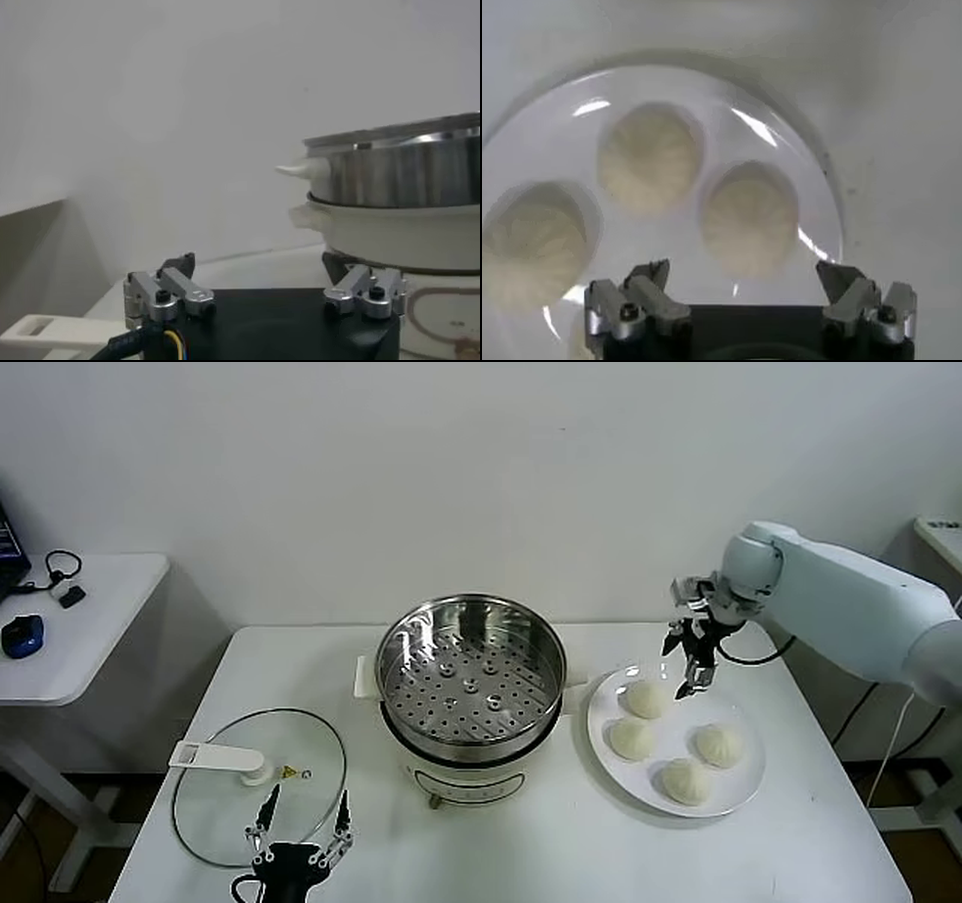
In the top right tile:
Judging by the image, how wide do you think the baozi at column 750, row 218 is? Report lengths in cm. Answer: About 9.0 cm.
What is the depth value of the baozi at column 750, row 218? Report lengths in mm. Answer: About 341 mm.
